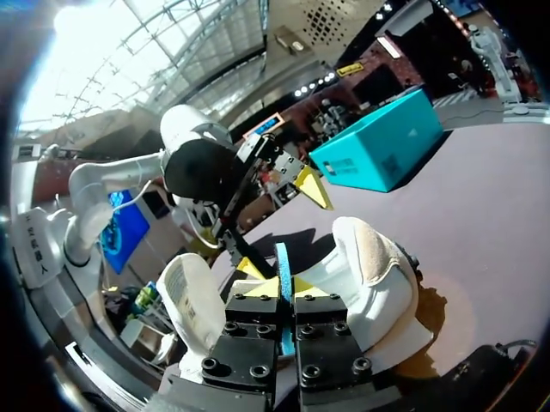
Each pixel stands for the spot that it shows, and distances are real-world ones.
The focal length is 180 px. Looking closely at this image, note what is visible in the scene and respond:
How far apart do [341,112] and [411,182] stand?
4.600 m

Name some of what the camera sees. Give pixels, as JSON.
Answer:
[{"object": "insole", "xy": [283, 256]}]

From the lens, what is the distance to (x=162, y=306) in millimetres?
1427

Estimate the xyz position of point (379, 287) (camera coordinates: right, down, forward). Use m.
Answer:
(0.047, 0.039, 0.078)

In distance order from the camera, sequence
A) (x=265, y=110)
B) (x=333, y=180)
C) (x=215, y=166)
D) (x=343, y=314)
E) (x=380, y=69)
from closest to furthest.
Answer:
(x=343, y=314) < (x=215, y=166) < (x=333, y=180) < (x=380, y=69) < (x=265, y=110)

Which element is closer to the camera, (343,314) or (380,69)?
(343,314)

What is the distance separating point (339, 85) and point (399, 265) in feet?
21.015

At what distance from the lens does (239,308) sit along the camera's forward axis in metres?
0.073

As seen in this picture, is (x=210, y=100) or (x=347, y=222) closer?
(x=347, y=222)

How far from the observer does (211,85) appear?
4411mm

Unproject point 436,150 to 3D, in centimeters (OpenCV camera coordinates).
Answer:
(36.1, -14.6, 30.6)

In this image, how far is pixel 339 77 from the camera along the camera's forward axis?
15.147ft

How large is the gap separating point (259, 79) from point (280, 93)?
95.6cm

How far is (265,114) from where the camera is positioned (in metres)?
5.940

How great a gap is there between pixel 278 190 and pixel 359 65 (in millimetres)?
5262

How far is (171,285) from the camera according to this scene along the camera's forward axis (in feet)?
0.300

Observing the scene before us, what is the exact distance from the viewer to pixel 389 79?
3897 mm

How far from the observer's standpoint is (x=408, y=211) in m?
0.243
